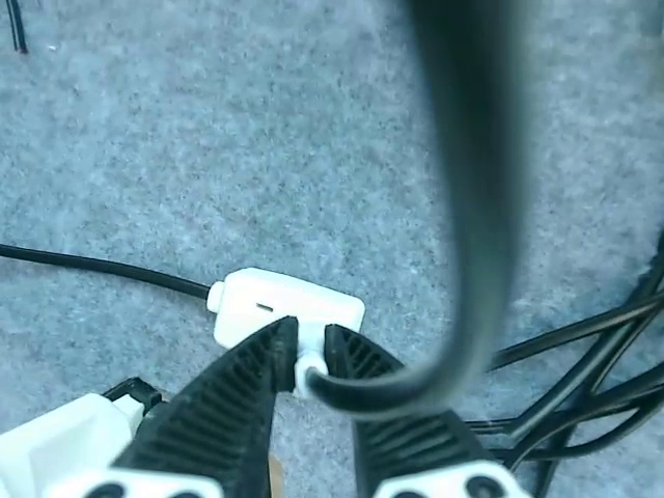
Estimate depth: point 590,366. That's 0.145 meters.
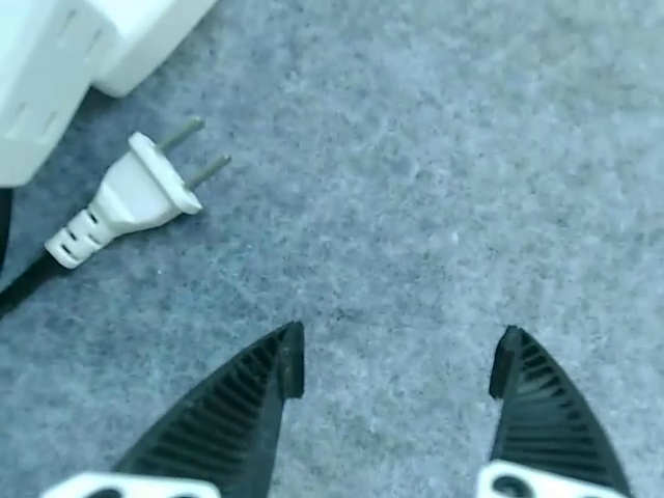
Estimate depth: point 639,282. That's 0.144 meters.
